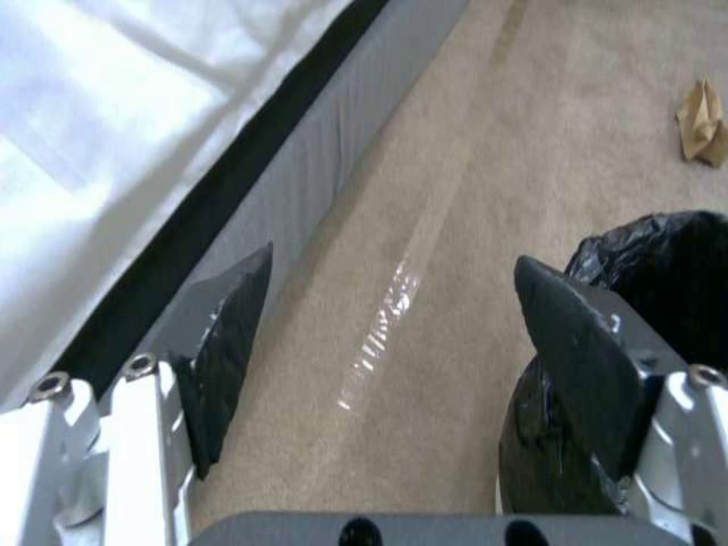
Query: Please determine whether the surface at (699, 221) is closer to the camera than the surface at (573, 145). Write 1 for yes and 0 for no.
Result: 1
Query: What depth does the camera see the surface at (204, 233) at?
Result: approximately 37.5 centimetres
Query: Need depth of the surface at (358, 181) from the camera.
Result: approximately 72.4 centimetres
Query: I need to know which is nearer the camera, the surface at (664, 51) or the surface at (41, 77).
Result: the surface at (41, 77)
